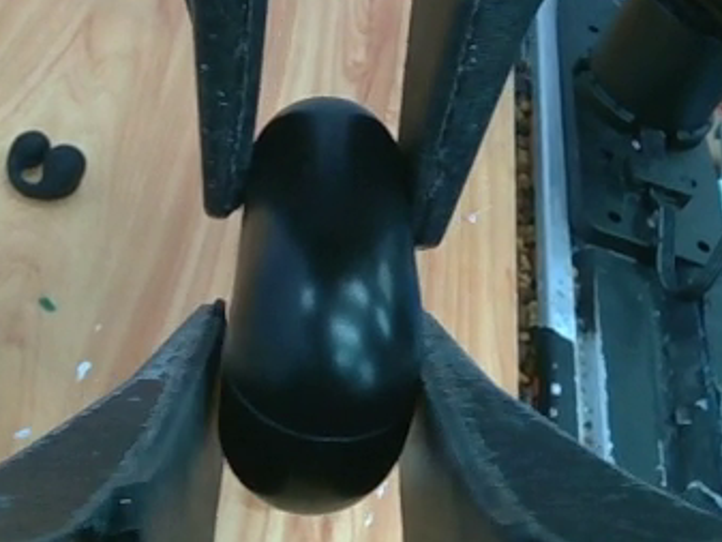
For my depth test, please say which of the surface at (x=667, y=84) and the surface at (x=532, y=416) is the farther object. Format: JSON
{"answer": "surface at (x=667, y=84)"}

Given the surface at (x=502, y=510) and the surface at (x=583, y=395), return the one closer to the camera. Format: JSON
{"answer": "surface at (x=502, y=510)"}

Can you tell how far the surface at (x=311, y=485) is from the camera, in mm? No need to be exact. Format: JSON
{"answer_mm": 107}

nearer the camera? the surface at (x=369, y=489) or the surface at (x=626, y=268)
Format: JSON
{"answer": "surface at (x=369, y=489)"}

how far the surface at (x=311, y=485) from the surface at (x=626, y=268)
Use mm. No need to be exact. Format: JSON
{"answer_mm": 292}

